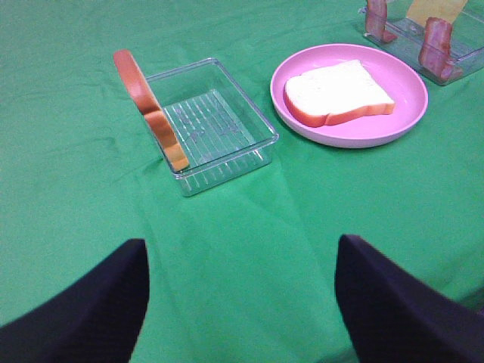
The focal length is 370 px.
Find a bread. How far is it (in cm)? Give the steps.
Location: (333, 94)
Edge pixels: (285, 104), (378, 85)
Apparent span = √((378 − 285)² + (104 − 85)²) = 95 px
Real span ≈ 13.3 cm
Distance = focal length × real span / apparent span = 370 × 13.3 / 95 = 51.8 cm
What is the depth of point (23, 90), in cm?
59.7
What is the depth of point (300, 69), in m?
0.576
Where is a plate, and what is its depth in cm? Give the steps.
Location: (367, 131)
Edge pixels: (271, 95), (427, 95)
Apparent span = 427 − 271 = 156 px
Real span ≈ 20.6 cm
Distance = focal length × real span / apparent span = 370 × 20.6 / 156 = 48.9 cm
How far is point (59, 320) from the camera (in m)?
0.073
